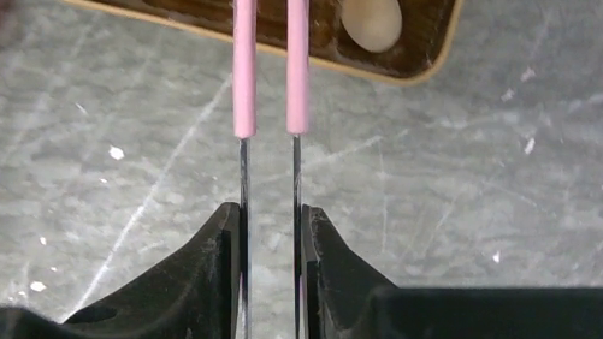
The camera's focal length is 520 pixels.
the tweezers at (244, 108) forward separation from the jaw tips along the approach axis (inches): 0.5
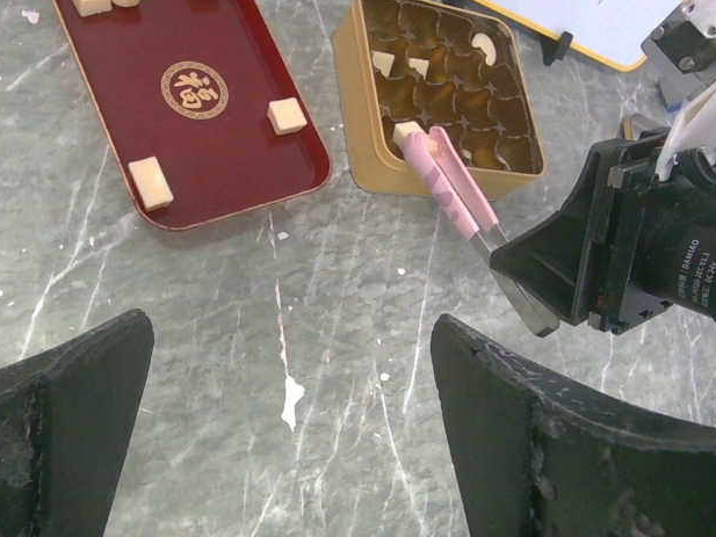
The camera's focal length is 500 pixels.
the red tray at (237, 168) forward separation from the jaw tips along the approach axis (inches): 9.4
